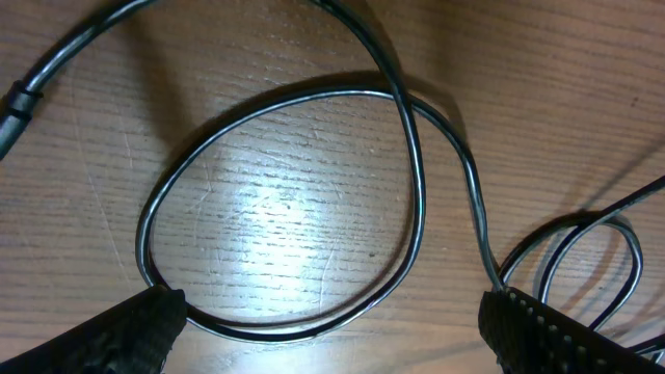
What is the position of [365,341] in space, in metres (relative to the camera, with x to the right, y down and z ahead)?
(0.017, 0.086, 0.188)

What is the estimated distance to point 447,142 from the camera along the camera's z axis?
0.14 metres

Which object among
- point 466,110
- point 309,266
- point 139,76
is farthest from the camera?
point 309,266

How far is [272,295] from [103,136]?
0.315 ft

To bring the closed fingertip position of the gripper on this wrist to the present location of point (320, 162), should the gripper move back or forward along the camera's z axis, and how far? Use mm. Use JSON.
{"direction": "forward", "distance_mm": 35}

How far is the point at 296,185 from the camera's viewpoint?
13.4cm

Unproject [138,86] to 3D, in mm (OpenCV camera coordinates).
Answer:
(-63, -32, 107)

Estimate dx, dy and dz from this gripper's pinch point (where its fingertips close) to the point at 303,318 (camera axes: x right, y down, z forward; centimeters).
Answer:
(-1.5, 3.3, 7.5)

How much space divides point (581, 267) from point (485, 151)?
11.0 cm

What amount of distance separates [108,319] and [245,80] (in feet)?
0.26

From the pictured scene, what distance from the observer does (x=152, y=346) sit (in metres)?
0.09

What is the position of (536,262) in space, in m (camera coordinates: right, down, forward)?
(0.109, 0.040, 0.181)

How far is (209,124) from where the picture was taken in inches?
4.58

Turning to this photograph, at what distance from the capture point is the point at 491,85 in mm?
127

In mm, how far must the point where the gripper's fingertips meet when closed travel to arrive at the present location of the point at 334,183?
54

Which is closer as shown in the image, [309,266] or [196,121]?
[196,121]

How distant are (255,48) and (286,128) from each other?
0.03m

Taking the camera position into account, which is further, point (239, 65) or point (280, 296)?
point (280, 296)

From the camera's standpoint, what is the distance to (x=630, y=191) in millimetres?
167

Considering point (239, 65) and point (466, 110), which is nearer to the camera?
point (239, 65)

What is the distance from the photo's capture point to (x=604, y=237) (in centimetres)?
18.1

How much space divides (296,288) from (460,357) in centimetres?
12.6

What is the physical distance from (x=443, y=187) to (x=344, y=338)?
0.10 meters

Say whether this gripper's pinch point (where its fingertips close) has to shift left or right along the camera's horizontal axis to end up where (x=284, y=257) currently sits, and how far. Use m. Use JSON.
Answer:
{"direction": "left", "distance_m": 0.021}

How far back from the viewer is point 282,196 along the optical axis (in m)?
0.14

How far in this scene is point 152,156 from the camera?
0.388 feet

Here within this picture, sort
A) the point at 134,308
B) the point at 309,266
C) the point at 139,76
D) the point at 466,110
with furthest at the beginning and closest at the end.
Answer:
the point at 309,266, the point at 466,110, the point at 139,76, the point at 134,308
